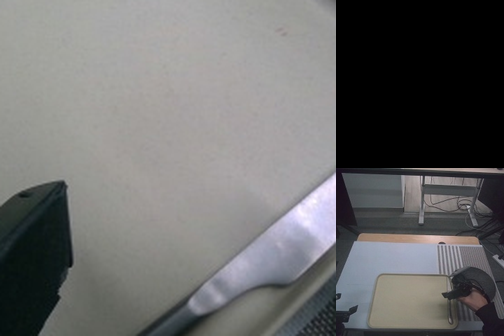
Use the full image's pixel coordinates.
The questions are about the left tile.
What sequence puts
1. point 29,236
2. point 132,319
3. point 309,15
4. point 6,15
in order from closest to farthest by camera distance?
point 29,236, point 132,319, point 309,15, point 6,15

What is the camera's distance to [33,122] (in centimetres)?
18.0

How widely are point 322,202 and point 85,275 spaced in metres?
0.099

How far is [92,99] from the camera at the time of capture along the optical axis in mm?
178

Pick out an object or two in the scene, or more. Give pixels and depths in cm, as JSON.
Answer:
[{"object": "serrated blade", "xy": [300, 232], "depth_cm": 14.9}]

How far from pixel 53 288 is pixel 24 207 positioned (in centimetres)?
1.9

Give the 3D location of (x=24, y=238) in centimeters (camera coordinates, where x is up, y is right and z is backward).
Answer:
(-1.3, -2.7, -7.5)

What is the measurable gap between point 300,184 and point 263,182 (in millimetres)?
15

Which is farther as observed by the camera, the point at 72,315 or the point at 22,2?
the point at 22,2

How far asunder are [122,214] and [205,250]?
0.122 ft

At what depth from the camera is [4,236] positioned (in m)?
0.072

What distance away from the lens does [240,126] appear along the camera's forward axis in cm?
16.5

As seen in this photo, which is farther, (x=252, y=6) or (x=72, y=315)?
(x=252, y=6)

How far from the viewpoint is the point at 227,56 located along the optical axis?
174mm

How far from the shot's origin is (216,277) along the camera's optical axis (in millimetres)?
150

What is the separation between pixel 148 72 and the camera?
178 mm

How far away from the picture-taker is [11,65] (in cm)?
18.9

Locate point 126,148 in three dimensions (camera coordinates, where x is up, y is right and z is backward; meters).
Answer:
(0.008, -0.017, -0.170)
